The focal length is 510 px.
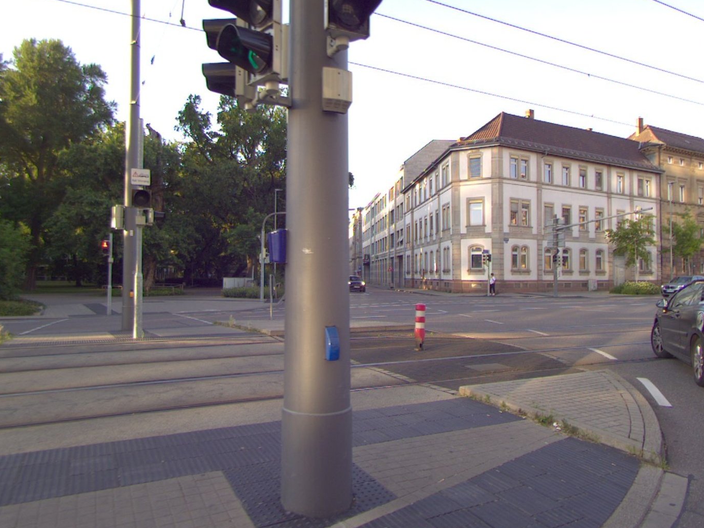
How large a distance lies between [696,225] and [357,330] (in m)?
62.1

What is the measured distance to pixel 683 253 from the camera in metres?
49.8

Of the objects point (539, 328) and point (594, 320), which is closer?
point (539, 328)

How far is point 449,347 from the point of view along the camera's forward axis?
9.15 m

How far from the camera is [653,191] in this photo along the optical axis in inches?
2144

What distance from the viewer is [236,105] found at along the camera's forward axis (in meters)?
3.19

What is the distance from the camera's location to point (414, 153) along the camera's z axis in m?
68.3

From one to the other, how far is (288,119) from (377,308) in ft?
57.0

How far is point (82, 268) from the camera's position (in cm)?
7133

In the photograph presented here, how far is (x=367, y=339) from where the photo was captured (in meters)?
10.2

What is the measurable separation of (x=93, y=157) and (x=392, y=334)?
33665mm

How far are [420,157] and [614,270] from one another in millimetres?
27905

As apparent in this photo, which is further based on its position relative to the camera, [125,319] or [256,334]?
[125,319]

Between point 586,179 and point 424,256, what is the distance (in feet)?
57.9

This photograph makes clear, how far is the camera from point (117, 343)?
9.92m

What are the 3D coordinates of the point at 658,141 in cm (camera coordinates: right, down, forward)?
(3249, -1246, 5434)

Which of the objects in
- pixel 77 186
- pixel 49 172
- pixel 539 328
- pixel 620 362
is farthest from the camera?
pixel 49 172

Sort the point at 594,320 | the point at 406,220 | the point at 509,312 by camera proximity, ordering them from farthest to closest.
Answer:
the point at 406,220 > the point at 509,312 > the point at 594,320

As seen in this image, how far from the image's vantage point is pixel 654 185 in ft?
179

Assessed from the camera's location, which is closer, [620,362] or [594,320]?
[620,362]

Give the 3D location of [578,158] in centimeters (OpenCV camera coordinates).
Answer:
(2147, -959, 4838)

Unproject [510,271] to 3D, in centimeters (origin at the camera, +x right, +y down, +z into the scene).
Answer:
(1341, 66, 4337)

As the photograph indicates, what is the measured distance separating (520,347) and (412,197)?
5319cm
